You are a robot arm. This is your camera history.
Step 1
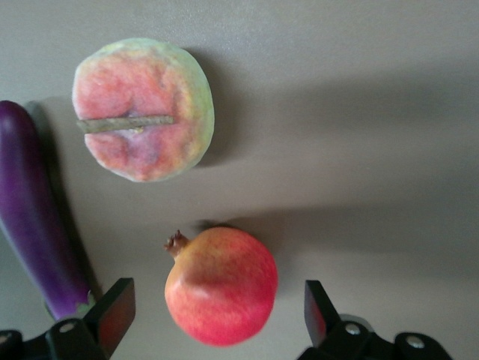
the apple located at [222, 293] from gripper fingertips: 7 mm.
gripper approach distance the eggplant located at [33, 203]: 74 mm.
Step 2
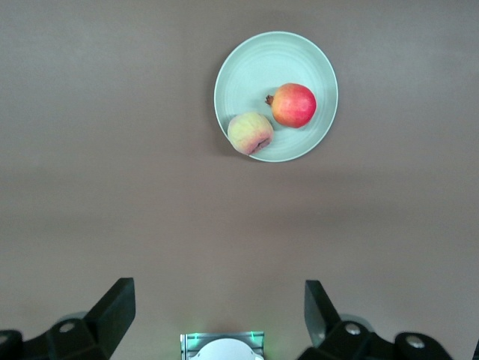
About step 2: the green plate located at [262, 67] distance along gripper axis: 385 mm.
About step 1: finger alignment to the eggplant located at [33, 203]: 157 mm to the left, 34 mm up.
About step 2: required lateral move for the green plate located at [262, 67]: Right.
